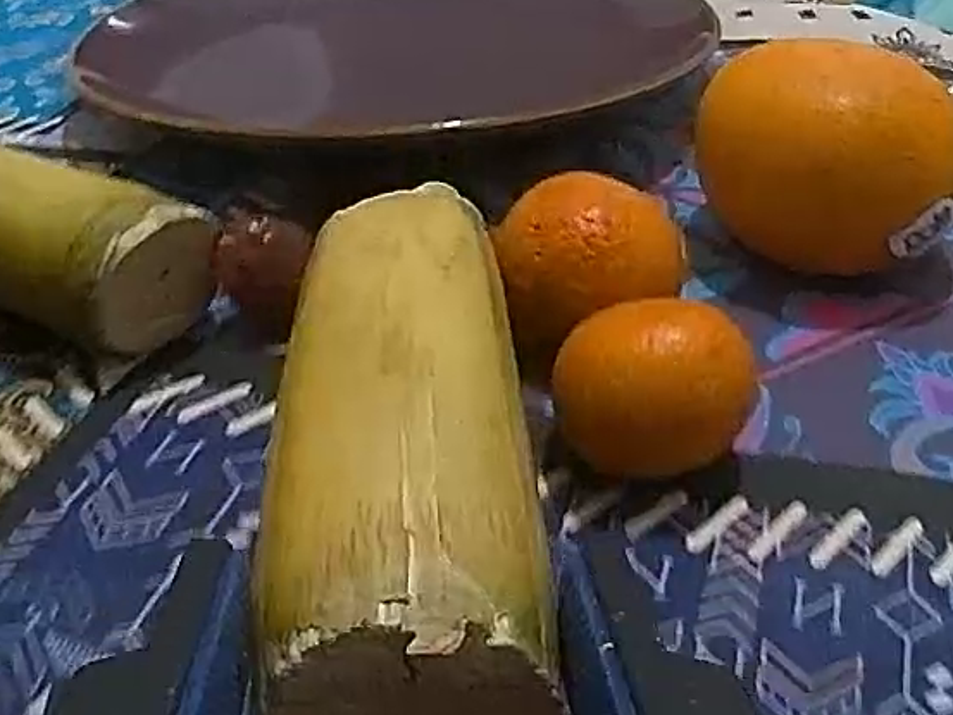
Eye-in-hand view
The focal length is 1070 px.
<question>The small orange fruit at <650, 385> width? In centimetres, please. Roughly is fine.</question>
<answer>It's about 3 centimetres across.</answer>
<question>Which is the closer of the two, the small orange fruit at <650, 385> or the round dark purple-brown plate?</question>
<answer>It's the small orange fruit.</answer>
<question>Let me know the depth of the long yellow-green fruit at <402, 557>. In centimetres, please. Roughly is fine.</question>
<answer>Around 11 centimetres.</answer>
